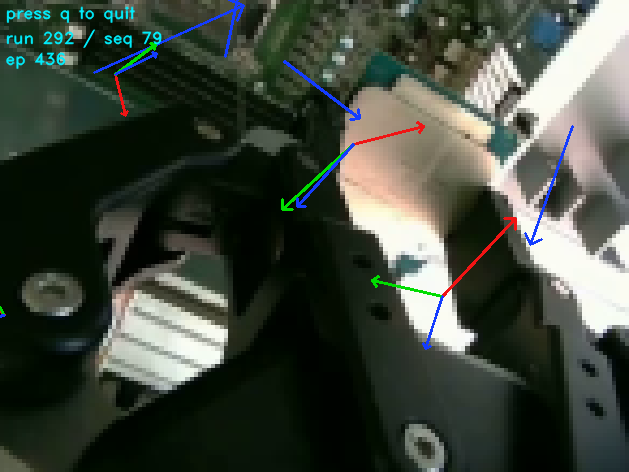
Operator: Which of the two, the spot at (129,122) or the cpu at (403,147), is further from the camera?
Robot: The cpu at (403,147).
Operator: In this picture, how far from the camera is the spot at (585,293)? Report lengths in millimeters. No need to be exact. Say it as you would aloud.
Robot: Four hundred eighty-two millimetres.
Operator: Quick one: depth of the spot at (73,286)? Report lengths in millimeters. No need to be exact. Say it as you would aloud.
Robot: Seventy-one millimetres.
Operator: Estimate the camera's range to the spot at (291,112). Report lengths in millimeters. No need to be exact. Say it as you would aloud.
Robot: Three hundred ninety-two millimetres.
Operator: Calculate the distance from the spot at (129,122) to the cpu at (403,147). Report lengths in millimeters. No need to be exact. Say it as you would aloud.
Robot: Seventy-two millimetres.
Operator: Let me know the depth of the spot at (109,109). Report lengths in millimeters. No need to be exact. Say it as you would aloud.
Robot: Three hundred eighty-two millimetres.
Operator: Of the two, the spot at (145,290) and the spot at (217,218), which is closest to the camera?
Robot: The spot at (217,218).
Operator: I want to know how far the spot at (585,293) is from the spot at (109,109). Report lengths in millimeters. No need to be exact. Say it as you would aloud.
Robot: Four hundred eight millimetres.
